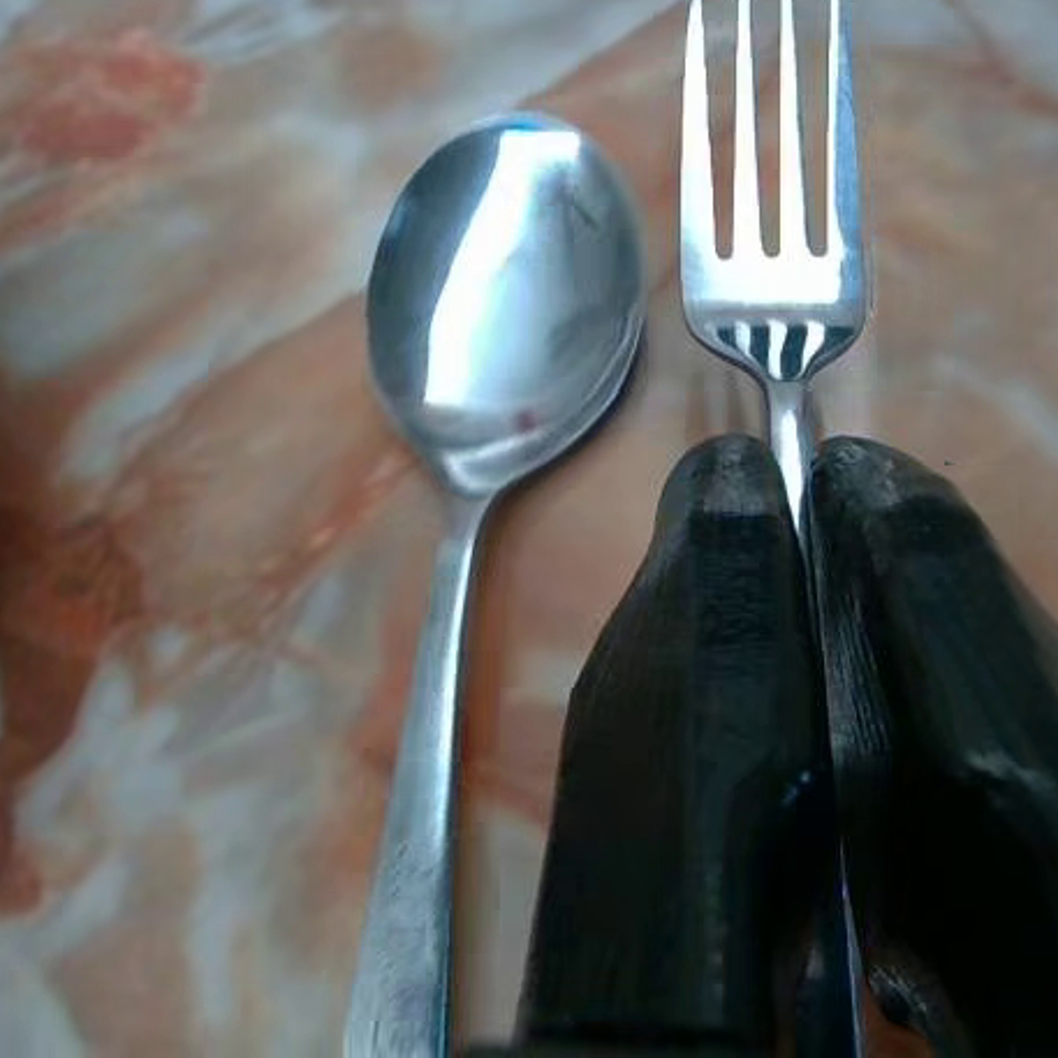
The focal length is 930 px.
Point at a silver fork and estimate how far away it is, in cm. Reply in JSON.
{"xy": [783, 311], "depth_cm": 13.2}
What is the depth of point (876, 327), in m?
0.130
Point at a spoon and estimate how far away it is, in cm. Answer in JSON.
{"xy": [505, 276], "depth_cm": 12.3}
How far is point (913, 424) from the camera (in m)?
0.121
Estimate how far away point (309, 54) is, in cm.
18.8
